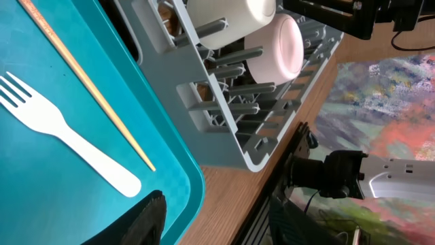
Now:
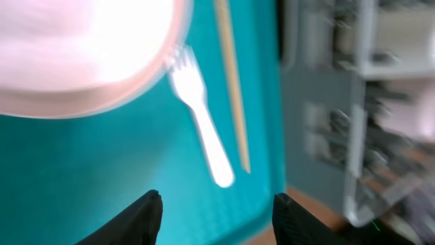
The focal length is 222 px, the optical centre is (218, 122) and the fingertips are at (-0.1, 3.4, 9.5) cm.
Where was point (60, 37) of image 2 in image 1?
out of view
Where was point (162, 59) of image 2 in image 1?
out of view
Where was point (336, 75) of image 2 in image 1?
[182, 52]
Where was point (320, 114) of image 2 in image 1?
[188, 91]
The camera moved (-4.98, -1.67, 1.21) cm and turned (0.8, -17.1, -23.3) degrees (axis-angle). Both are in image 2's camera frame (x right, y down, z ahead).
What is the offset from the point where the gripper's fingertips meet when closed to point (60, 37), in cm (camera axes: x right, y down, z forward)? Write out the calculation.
Match in image 1: out of view, so can't triangulate
Depth ≈ 15.3 cm
Right of the camera ≈ -11.1 cm
Down from the camera ≈ -6.0 cm
From the fingertips = (right, down, depth) − fingertips = (-11.1, -6.0, 15.3) − (-0.1, 3.4, 9.5) = (-11.0, -9.4, 5.8) cm
Would closing now pinch that exact spot? no
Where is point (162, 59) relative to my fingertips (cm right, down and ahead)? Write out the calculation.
Match in image 1: out of view, so can't triangulate
Depth ≈ 17.5 cm
Right of the camera = (x − centre x) × depth / focal length = (162 − 218) × 17.5 / 222 = -4.4 cm
Down from the camera = (y − centre y) × depth / focal length = (59 − 122) × 17.5 / 222 = -5.0 cm
From the fingertips = (right, down, depth) − fingertips = (-4.4, -5.0, 17.5) − (-0.1, 3.4, 9.5) = (-4.3, -8.4, 8.0) cm
Would closing now pinch that exact spot? no
